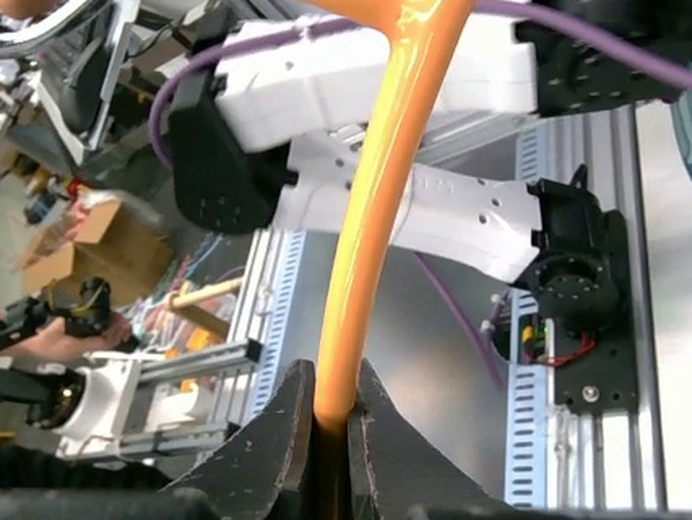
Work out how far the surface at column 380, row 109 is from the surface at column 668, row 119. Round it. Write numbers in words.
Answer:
Sixty-four centimetres.
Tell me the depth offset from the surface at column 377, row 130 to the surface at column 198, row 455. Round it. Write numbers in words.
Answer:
Seventy-eight centimetres.
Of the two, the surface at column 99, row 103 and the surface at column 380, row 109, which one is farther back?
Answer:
The surface at column 99, row 103.
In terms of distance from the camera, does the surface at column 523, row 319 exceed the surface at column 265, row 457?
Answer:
Yes.
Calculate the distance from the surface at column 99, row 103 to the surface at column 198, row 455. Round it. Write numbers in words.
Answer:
Forty-eight centimetres.
